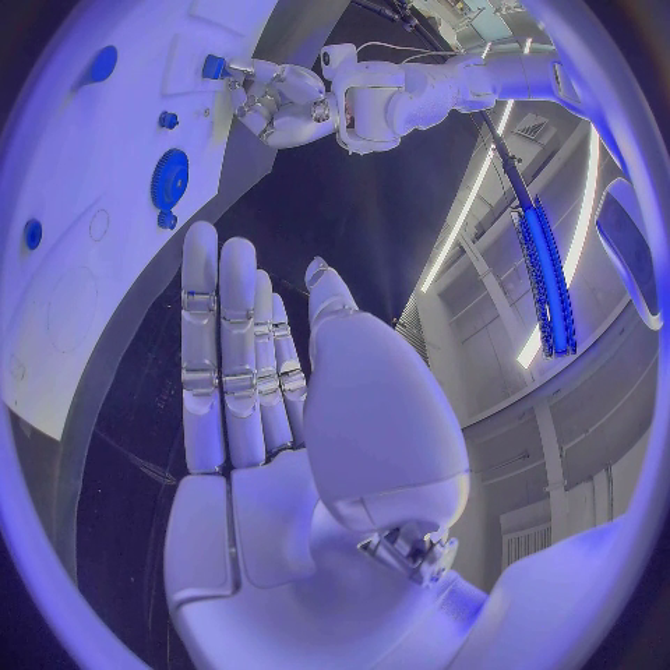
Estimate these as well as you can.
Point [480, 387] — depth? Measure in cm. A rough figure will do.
Its depth is about 209 cm.

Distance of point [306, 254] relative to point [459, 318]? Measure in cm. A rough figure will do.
Somewhere around 269 cm.

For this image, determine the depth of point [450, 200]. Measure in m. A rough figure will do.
I'd say 1.04 m.

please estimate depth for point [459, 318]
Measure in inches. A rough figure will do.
102 in, roughly.

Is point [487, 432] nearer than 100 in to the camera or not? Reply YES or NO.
YES

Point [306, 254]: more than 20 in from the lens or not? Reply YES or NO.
YES

